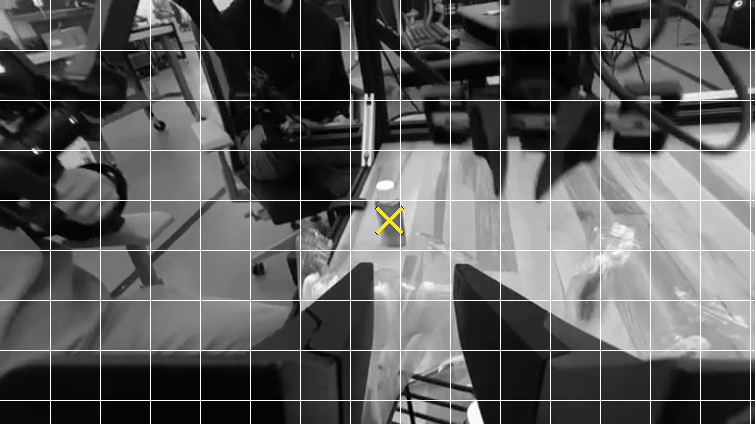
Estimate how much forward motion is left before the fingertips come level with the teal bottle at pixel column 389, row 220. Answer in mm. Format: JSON {"answer_mm": 364}
